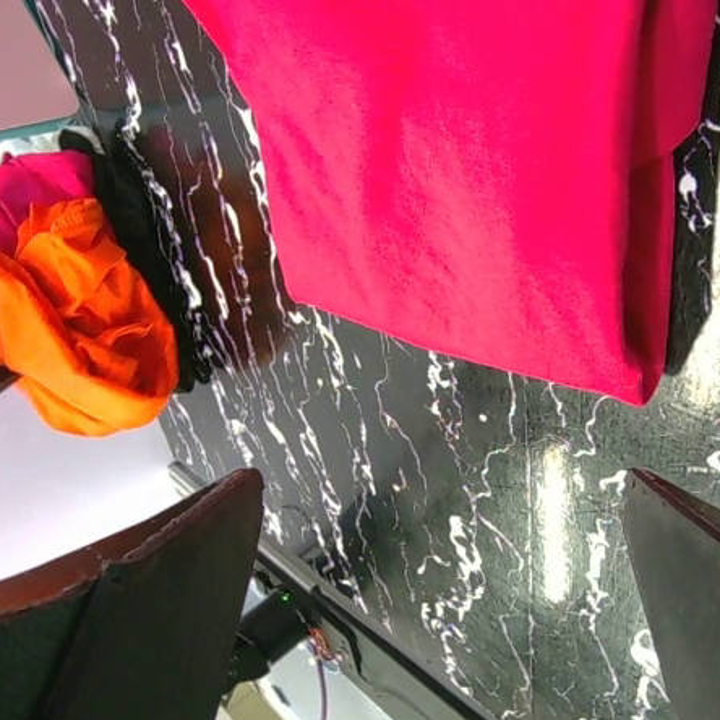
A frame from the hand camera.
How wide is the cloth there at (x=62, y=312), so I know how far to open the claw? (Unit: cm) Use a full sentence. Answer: The cloth there at (x=62, y=312) is approximately 13.2 centimeters in width.
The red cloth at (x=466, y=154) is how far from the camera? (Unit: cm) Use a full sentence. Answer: The distance from the camera to the red cloth at (x=466, y=154) is 21.4 centimeters.
